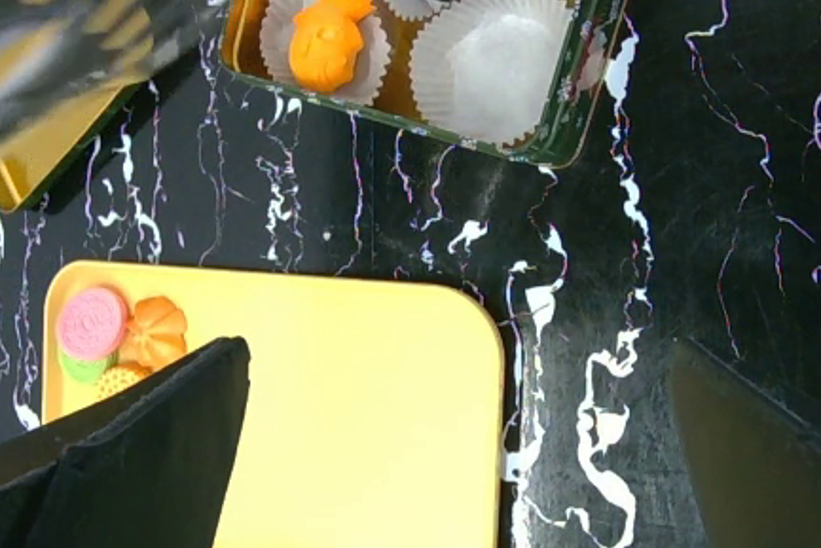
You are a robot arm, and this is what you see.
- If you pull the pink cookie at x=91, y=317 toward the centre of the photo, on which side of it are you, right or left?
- Right.
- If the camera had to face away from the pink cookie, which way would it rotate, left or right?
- Right.
